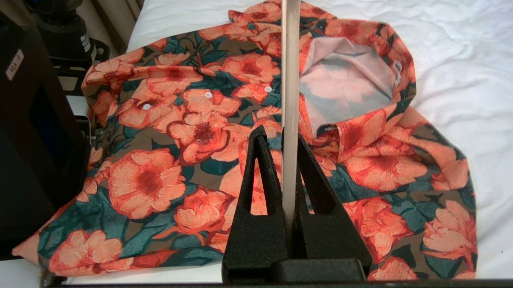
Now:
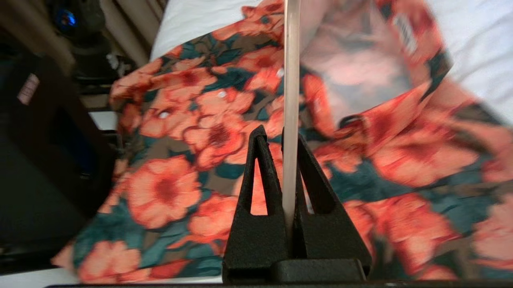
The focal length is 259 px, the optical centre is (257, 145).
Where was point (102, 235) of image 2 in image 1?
[78, 224]
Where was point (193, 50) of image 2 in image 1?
[178, 45]
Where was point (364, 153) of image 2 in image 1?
[337, 159]
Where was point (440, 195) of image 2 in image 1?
[399, 199]
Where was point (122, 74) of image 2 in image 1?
[94, 58]
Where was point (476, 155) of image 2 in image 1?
[426, 168]
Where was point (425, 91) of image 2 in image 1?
[391, 111]
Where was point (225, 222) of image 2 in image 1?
[211, 215]
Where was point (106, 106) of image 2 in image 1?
[75, 90]
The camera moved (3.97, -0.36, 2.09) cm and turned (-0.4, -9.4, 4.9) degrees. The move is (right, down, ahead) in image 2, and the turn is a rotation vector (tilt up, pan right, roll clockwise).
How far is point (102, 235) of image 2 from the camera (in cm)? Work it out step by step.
Same point in image 1: (78, 224)
Lens distortion: small
With the camera's turn undone = (78, 224) rotated by (0.4, 9.4, -4.9) degrees = (141, 227)
Shift in x = 141 - 102 = 39 px
Pixels from centre = 141 - 257 = -116 px
Depth = (focal length * move right - pixels from centre * move ahead) / shift = (259 * 3.97 - (-116) * 2.09) / 39 = (1028.23 - (-242.44)) / 39 = 1270.67 / 39 = 32.6 cm
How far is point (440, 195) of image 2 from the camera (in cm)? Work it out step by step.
Same point in image 1: (399, 199)
Lens distortion: small
With the camera's turn undone = (399, 199) rotated by (0.4, 9.4, -4.9) degrees = (465, 188)
Shift in x = 465 - 440 = 25 px
Pixels from centre = 465 - 257 = 208 px
Depth = (focal length * move right - pixels from centre * move ahead) / shift = (259 * 3.97 - 208 * 2.09) / 25 = (1028.23 - 434.72) / 25 = 593.51 / 25 = 23.7 cm
